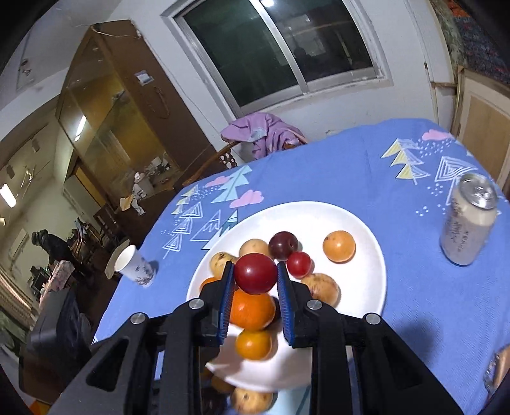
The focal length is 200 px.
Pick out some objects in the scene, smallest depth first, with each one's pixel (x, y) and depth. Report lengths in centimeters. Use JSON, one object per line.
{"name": "orange fruit", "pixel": [251, 345], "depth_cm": 16.4}
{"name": "orange fruit", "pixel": [248, 312], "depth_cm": 16.5}
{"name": "brown potato", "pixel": [322, 287], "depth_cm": 17.5}
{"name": "white plate", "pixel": [361, 281], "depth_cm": 18.6}
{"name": "orange fruit", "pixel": [339, 246], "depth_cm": 21.0}
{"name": "red cherry tomato", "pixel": [299, 263], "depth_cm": 22.2}
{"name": "brown potato", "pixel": [217, 263], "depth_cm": 22.4}
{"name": "brown potato", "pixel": [257, 245], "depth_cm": 26.2}
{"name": "white paper cup", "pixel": [130, 263], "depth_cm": 34.0}
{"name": "purple cloth", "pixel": [268, 133], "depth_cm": 96.6}
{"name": "wooden chair", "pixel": [224, 156], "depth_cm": 117.3}
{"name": "wooden chair", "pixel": [105, 217], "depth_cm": 154.1}

